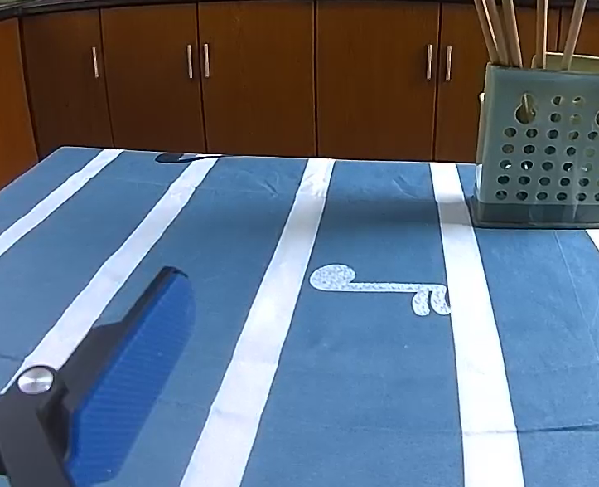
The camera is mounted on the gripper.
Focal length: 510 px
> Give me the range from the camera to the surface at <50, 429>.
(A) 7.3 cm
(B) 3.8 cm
(A) 7.3 cm
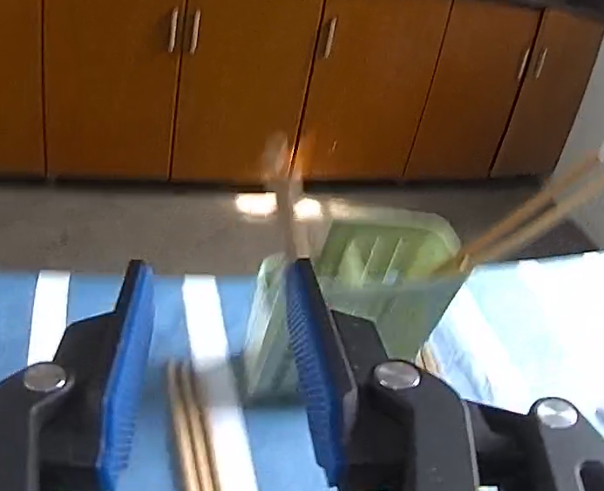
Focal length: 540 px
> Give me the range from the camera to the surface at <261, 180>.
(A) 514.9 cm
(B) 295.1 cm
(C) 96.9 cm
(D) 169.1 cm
(D) 169.1 cm
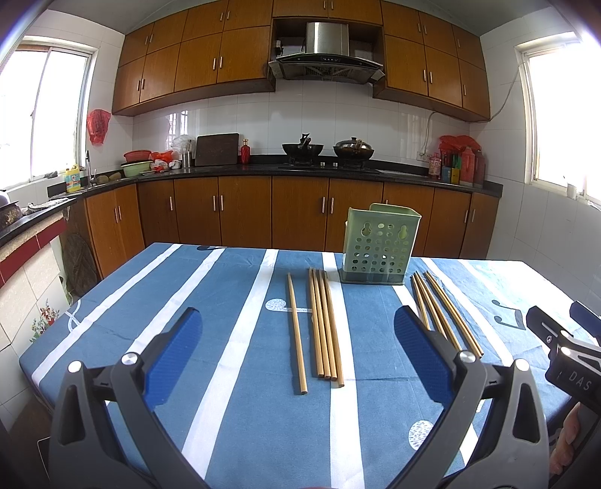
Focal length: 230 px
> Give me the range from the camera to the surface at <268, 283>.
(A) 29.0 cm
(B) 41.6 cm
(B) 41.6 cm
